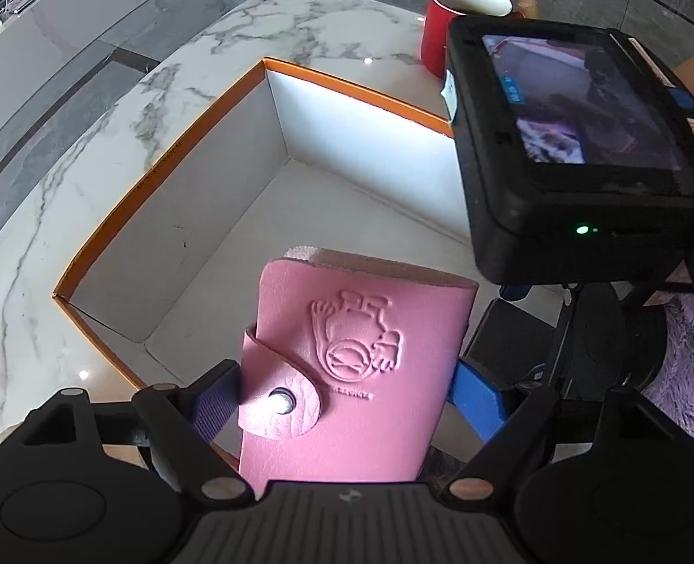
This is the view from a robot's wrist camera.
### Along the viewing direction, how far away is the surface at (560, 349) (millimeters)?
158 millimetres

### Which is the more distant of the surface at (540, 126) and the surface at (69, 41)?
the surface at (69, 41)

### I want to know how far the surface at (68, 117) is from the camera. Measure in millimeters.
1038 millimetres

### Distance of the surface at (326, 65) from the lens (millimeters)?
422 millimetres

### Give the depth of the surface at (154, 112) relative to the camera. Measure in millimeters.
417 millimetres

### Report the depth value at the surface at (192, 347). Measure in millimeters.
303 millimetres

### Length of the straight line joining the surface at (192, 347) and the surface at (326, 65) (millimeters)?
326 millimetres

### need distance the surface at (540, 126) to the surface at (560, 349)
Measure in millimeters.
109 millimetres

